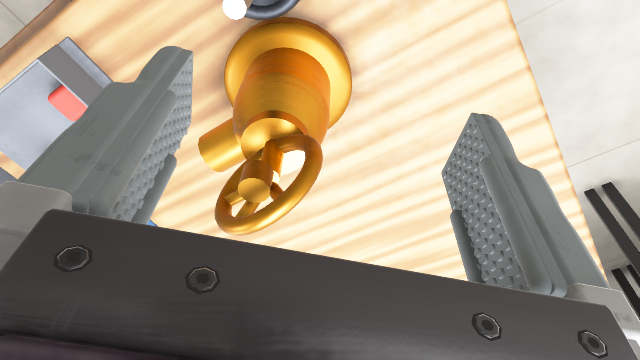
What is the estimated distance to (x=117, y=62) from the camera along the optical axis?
554 millimetres

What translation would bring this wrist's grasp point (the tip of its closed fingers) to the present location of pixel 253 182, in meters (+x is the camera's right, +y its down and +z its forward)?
(-0.059, 0.025, 0.211)

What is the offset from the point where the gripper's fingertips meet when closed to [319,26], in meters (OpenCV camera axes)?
(-0.003, -0.162, 0.361)

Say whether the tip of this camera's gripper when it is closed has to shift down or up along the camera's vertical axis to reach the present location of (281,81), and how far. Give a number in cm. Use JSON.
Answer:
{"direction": "up", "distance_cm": 7.9}

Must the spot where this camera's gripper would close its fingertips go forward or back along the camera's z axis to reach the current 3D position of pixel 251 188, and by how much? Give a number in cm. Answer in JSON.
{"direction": "forward", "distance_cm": 21.5}

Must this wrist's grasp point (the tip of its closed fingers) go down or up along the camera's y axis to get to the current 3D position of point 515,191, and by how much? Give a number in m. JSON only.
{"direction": "down", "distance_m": 0.025}

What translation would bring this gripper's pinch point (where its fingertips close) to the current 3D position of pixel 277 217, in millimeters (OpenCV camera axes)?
(-37, 53, 194)

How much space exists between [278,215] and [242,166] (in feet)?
0.352

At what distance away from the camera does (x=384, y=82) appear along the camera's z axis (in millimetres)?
556

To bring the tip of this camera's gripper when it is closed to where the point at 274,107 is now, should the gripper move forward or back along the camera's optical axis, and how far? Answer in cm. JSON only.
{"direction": "forward", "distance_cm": 27.8}

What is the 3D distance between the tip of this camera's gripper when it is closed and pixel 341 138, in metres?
0.463

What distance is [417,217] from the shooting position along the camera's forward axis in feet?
2.307

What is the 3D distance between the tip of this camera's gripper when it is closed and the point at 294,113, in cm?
28.6

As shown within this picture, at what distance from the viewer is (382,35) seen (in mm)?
518

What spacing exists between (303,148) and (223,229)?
3.98 inches

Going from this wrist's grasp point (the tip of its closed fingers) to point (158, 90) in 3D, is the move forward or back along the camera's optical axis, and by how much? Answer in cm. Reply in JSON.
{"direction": "back", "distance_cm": 3.7}

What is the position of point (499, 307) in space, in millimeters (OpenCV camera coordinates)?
(29, 21, 69)

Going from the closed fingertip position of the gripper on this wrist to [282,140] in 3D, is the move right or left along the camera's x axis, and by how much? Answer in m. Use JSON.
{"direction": "left", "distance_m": 0.040}

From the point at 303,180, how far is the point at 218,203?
0.101 meters

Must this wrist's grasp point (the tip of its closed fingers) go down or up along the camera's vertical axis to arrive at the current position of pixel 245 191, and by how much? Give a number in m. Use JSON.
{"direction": "down", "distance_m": 0.032}
